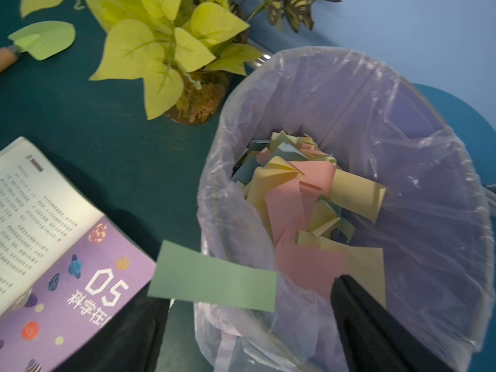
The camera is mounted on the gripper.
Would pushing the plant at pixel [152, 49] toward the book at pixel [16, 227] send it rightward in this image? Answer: no
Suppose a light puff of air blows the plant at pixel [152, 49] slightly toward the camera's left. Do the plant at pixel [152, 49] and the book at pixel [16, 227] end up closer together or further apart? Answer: closer together
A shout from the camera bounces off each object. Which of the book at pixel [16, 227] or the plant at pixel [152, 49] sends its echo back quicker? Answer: the plant
